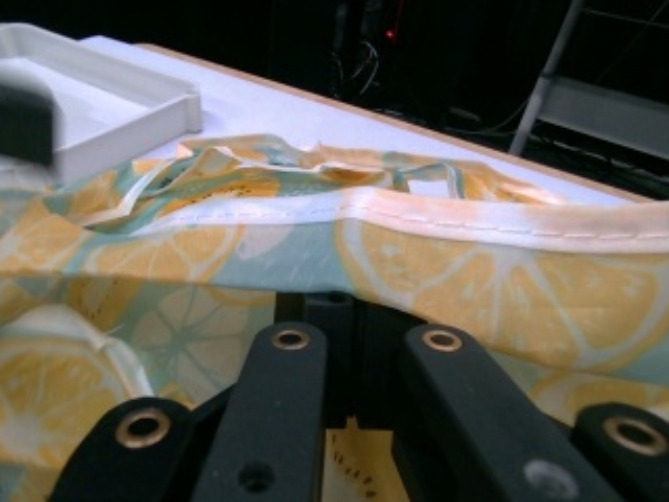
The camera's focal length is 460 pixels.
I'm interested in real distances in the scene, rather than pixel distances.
1. Based on this photo, what's the distance between point (375, 38) and point (636, 260)? Tell me briefly.
Approximately 2003 millimeters.
2. Based on this photo, what's the distance between point (306, 30) and point (647, 222)? Tell me briefly.
Approximately 1558 millimeters.
3. Based on this photo, what's the distance between point (260, 113) and point (402, 107)? Tell me briefly.
Approximately 1541 millimeters.
4. Let me know the depth of point (375, 38). Tell me briefly.
About 1897 millimeters from the camera.
5. What's the z-distance of point (306, 30) from the camera? Tell me briefly.
About 1478 millimeters.
6. So how far away from us is point (402, 107) in this picture? Tell me briefly.
Somewhere near 1894 millimeters.
7. From this vantage point, how far off is point (575, 272)? Tell me briefly.
103 millimeters, roughly.
8. What's the depth of point (636, 260) in this frame? Tell me briefly.
102 millimeters or so.
